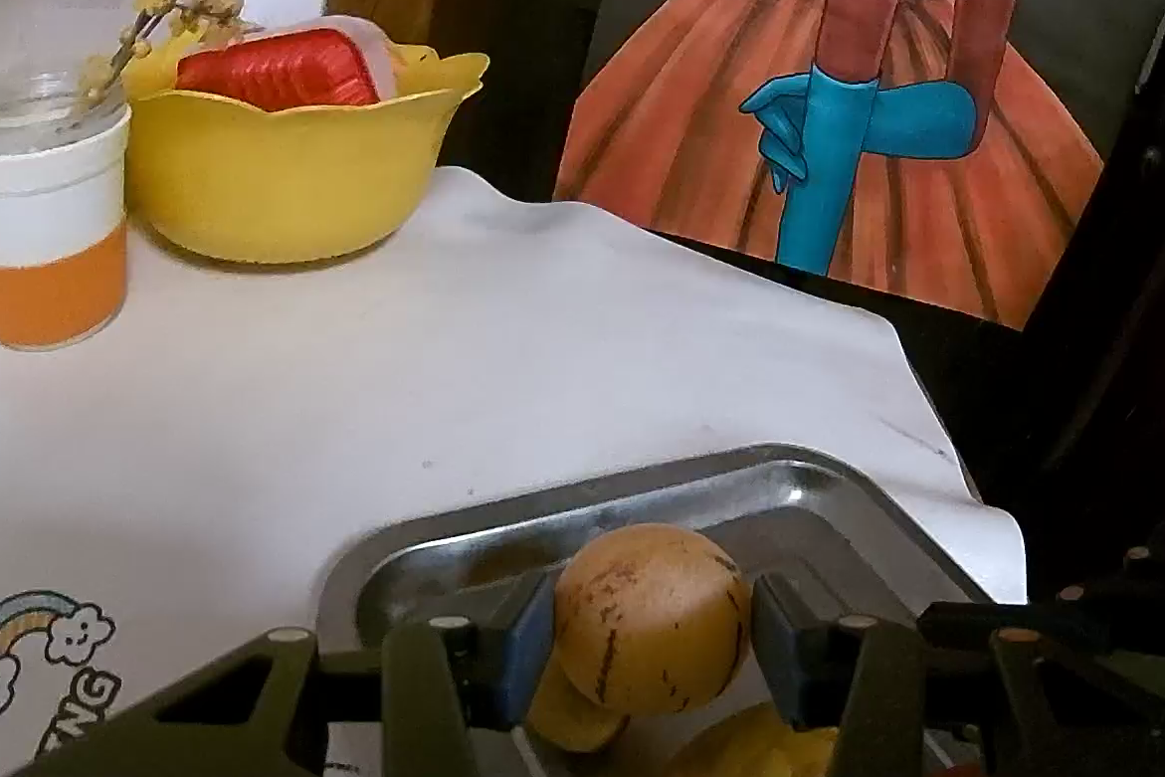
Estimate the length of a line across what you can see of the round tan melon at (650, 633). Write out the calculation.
Physical size ≈ 4.3 cm
Edge pixels: (648, 716), (654, 523)
Size in pixels = √((654 - 648)² + (716 - 523)²) = 193 px
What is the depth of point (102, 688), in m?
0.145
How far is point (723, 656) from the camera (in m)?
0.151
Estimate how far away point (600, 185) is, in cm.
72.3
